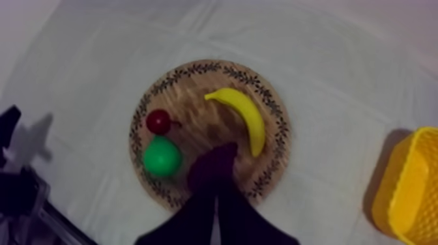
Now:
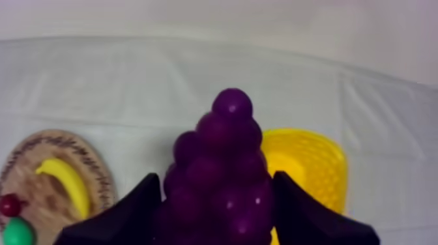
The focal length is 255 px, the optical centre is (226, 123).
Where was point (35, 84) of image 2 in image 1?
[214, 15]
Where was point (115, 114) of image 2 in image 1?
[302, 71]
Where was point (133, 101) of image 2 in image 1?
[320, 66]
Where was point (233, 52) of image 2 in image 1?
[398, 57]
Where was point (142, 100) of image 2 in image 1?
[328, 68]
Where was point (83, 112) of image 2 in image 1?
[269, 58]
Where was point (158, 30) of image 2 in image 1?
[346, 15]
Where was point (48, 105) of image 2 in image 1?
[229, 39]
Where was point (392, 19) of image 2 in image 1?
out of view
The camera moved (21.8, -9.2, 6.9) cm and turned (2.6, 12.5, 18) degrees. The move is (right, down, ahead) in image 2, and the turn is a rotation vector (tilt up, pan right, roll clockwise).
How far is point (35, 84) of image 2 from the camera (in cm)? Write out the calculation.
Match in image 1: (214, 15)
Lens distortion: too large to triangulate
Depth ≈ 44.6 cm
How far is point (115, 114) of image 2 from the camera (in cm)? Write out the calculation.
Match in image 1: (302, 71)
Lens distortion: too large to triangulate
Depth ≈ 44.7 cm
